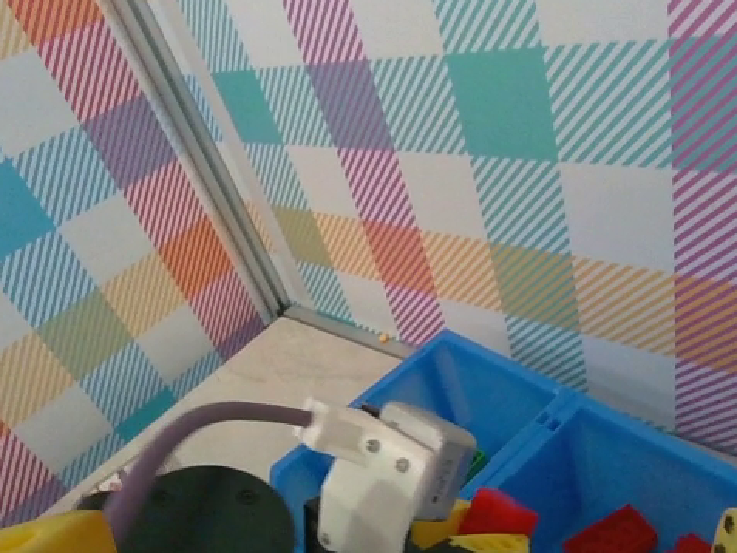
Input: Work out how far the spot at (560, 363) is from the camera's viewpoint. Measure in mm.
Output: 601 mm
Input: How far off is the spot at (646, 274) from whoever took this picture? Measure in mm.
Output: 470 mm
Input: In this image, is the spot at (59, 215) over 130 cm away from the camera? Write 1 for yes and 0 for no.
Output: 0
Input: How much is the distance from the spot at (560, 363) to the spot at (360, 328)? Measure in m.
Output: 0.315 m
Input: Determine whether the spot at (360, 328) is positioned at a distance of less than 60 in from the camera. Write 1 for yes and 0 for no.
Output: 1
